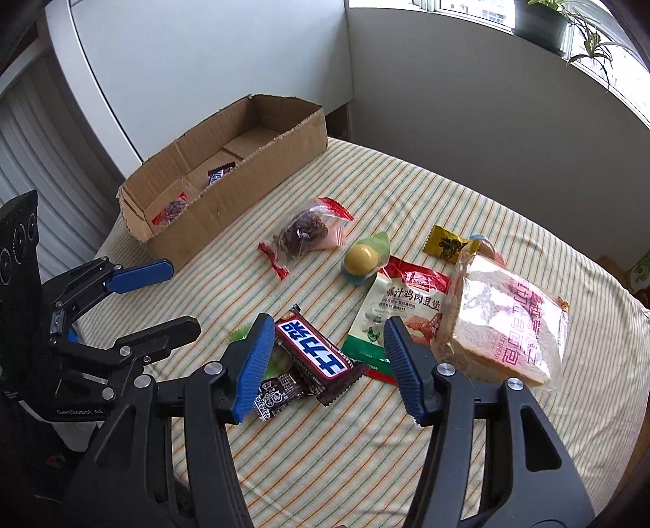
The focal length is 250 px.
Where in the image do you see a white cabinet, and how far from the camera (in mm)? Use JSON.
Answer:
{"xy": [203, 61], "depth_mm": 293}

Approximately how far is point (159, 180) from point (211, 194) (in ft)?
0.561

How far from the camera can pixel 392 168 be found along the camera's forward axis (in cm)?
27.9

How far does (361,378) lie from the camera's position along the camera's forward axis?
0.166 m

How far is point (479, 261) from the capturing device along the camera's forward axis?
16.9 centimetres

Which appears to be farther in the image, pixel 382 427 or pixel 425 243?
pixel 425 243

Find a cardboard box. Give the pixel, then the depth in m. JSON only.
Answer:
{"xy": [260, 171], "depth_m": 0.244}

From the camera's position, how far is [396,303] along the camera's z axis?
184mm

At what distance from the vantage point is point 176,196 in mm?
297

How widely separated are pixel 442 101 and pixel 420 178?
45.0cm

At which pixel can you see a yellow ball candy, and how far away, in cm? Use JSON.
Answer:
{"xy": [362, 258], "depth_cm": 20.0}

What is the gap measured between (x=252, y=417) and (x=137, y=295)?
0.190 meters

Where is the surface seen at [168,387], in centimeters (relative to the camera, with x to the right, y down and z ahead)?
(-5.3, 4.4, 6.3)

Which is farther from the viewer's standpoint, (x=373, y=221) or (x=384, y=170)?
(x=384, y=170)

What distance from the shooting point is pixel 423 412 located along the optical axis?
0.060m

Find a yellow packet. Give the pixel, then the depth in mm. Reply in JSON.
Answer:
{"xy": [447, 244], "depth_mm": 205}

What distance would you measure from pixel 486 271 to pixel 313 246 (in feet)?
0.487

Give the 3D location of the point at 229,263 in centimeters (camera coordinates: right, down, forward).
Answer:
(-9.5, 0.7, 23.5)

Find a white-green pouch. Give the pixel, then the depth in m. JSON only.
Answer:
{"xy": [390, 309], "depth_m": 0.183}

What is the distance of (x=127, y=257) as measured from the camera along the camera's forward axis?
0.257 m

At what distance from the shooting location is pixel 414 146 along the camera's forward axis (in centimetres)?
68.4

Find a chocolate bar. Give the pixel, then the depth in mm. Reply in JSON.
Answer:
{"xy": [317, 353], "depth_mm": 161}

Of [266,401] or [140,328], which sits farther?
[140,328]
